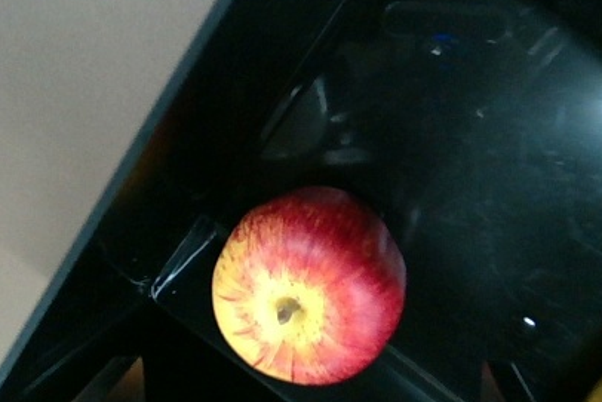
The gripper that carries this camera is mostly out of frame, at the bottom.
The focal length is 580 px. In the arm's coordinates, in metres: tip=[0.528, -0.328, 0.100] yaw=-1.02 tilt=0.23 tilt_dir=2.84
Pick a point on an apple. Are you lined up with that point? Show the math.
Apple: pixel (309, 284)
Where the gripper would land: (337, 328)
Error right in the picture ≈ -0.009 m
Error up in the picture ≈ 0.016 m
Picture right, in the arm's axes = (cos(yaw), sin(yaw)) = (cos(-1.02), sin(-1.02)) = (0.523, -0.852)
Picture up, in the arm's axes = (-sin(yaw), cos(yaw)) = (0.852, 0.523)
Move = error right · picture right + error up · picture up = -0.009 · (0.523, -0.852) + 0.016 · (0.852, 0.523) = (0.009, 0.016) m
Goal = tip + move = (0.528, -0.328) + (0.009, 0.016) = (0.537, -0.312) m
Distance to move = √(0.009² + 0.016²) = 0.018 m
Lined up (within 0.02 m)? 0.018 < 0.02, so yes
